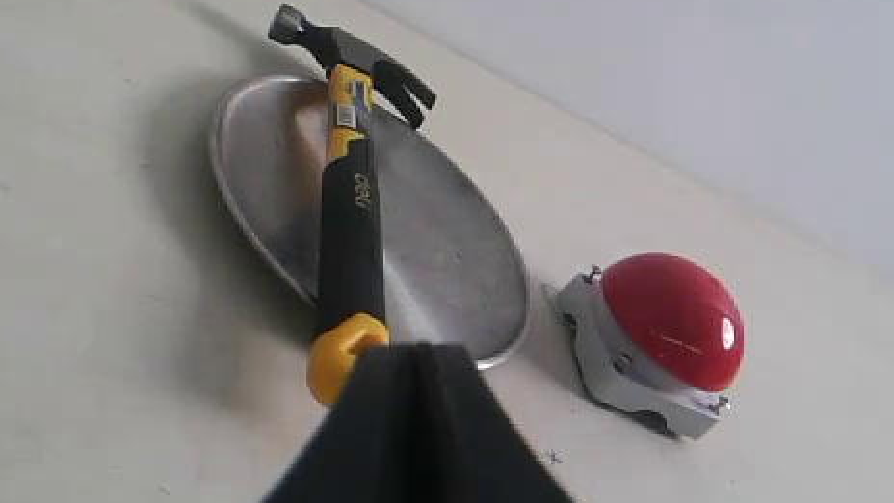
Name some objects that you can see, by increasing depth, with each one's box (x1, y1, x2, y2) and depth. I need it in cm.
black and orange hammer: [268, 4, 435, 405]; 38.1 cm
gray metal bowl: [210, 75, 528, 368]; 51.7 cm

